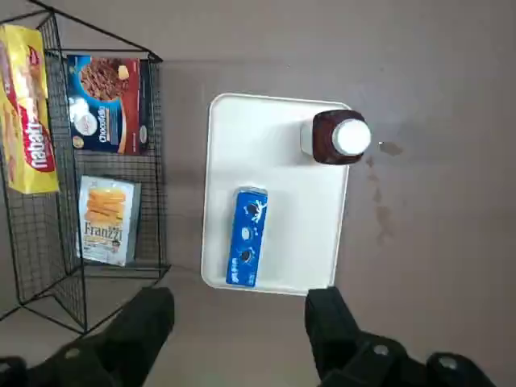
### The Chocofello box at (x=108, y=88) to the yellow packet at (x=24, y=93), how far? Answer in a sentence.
The Chocofello box at (x=108, y=88) and the yellow packet at (x=24, y=93) are 16.0 centimeters apart.

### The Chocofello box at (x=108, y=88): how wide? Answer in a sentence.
The width across the Chocofello box at (x=108, y=88) works out to 12.4 centimeters.

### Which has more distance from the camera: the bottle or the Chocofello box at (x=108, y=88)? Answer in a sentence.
Of the Chocofello box at (x=108, y=88) and the bottle, the one sitting further away is the Chocofello box.

